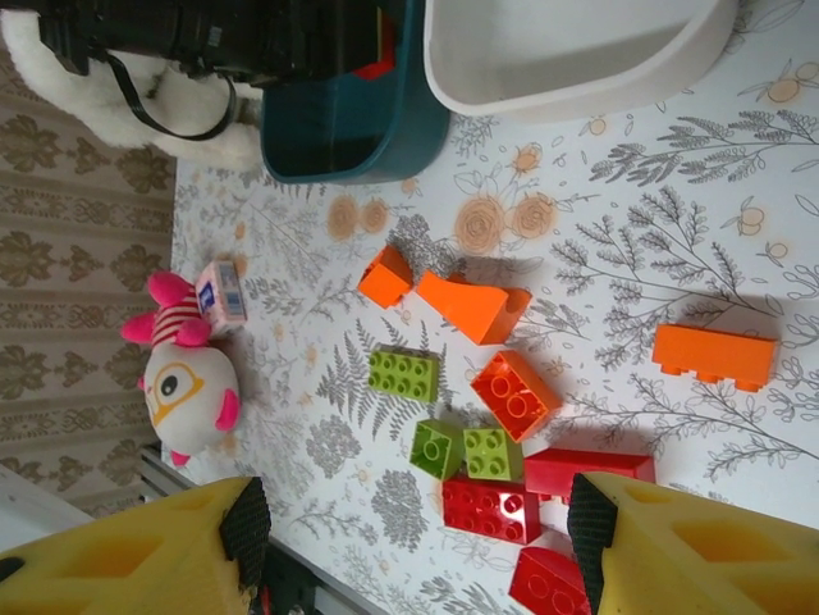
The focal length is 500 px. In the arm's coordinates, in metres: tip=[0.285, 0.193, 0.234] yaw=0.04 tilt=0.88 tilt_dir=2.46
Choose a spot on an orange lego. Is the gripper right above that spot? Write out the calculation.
Orange lego: at (718, 355)
Where the gripper would land: (702, 399)
Error right in the picture ≈ 0.014 m
Error up in the picture ≈ 0.023 m
Picture right, in the arm's axes = (cos(yaw), sin(yaw)) = (cos(0.04), sin(0.04)) = (0.999, 0.040)
Picture up, in the arm's axes = (-sin(yaw), cos(yaw)) = (-0.040, 0.999)
Move = error right · picture right + error up · picture up = 0.014 · (0.999, 0.040) + 0.023 · (-0.040, 0.999) = (0.013, 0.024) m
Goal = tip + move = (0.285, 0.193) + (0.013, 0.024) = (0.298, 0.217) m
Length of the move = √(0.013² + 0.024²) = 0.027 m
Lined up (within 0.02 m)? 0.027 ≥ 0.02, so no
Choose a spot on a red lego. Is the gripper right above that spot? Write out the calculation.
Red lego: at (495, 509)
Where the gripper would land: (702, 399)
Error right in the picture ≈ -0.117 m
Error up in the picture ≈ -0.071 m
Picture right, in the arm's axes = (cos(yaw), sin(yaw)) = (cos(0.04), sin(0.04)) = (0.999, 0.040)
Picture up, in the arm's axes = (-sin(yaw), cos(yaw)) = (-0.040, 0.999)
Move = error right · picture right + error up · picture up = -0.117 · (0.999, 0.040) + (-0.071) · (-0.040, 0.999) = (-0.114, -0.076) m
Goal = tip + move = (0.285, 0.193) + (-0.114, -0.076) = (0.171, 0.117) m
Length of the move = √((-0.114)² + (-0.076)²) = 0.137 m
Lined up (within 0.02 m)? 0.137 ≥ 0.02, so no
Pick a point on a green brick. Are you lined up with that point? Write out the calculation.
Green brick: at (493, 455)
Where the gripper would land: (702, 399)
Error right in the picture ≈ -0.118 m
Error up in the picture ≈ -0.037 m
Picture right, in the arm's axes = (cos(yaw), sin(yaw)) = (cos(0.04), sin(0.04)) = (0.999, 0.040)
Picture up, in the arm's axes = (-sin(yaw), cos(yaw)) = (-0.040, 0.999)
Move = error right · picture right + error up · picture up = -0.118 · (0.999, 0.040) + (-0.037) · (-0.040, 0.999) = (-0.116, -0.042) m
Goal = tip + move = (0.285, 0.193) + (-0.116, -0.042) = (0.169, 0.151) m
Length of the move = √((-0.116)² + (-0.042)²) = 0.123 m
Lined up (within 0.02 m)? 0.123 ≥ 0.02, so no
